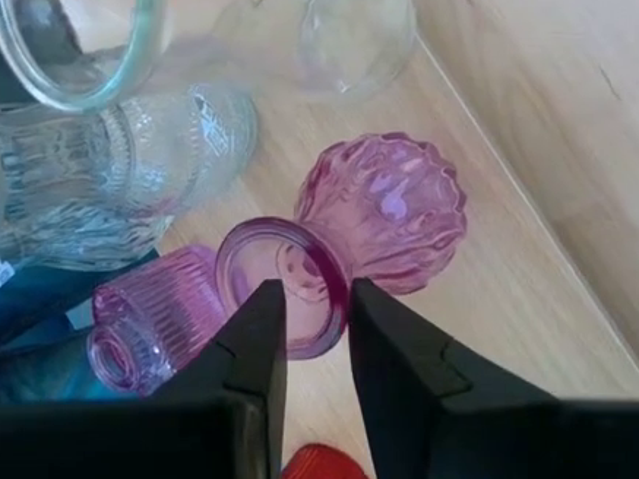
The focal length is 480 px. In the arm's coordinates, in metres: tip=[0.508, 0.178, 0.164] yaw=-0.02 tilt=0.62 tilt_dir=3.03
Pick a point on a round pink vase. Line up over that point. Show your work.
Round pink vase: at (385, 211)
Spot straight below the gripper: (320, 297)
Error right in the picture ≈ 0.002 m
Error up in the picture ≈ 0.014 m
Picture right, in the arm's axes = (cos(yaw), sin(yaw)) = (cos(-0.02), sin(-0.02)) = (1.000, -0.020)
Picture up, in the arm's axes = (-sin(yaw), cos(yaw)) = (0.020, 1.000)
Move = error right × picture right + error up × picture up = 0.002 × (1.000, -0.020) + 0.014 × (0.020, 1.000) = (0.002, 0.014) m
New position = tip + move = (0.508, 0.178) + (0.002, 0.014) = (0.510, 0.192) m
Length of the move = √(0.002² + 0.014²) = 0.014 m
Lined up before the move (within 0.02 m)? 0.014 < 0.02, so yes
